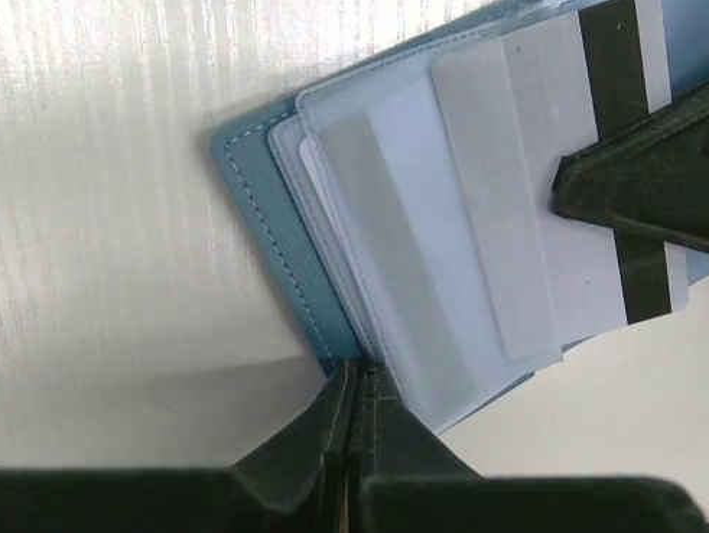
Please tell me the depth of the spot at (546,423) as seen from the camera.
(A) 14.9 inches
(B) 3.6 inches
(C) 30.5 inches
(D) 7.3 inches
D
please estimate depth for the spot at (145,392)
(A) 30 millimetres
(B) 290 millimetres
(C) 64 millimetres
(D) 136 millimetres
D
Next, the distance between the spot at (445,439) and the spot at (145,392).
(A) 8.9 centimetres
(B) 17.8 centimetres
A
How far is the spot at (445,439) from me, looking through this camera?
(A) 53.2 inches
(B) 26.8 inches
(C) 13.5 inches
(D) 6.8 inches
D
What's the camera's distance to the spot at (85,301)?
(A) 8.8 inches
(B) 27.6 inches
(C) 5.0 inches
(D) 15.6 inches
C
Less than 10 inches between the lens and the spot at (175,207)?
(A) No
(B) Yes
B
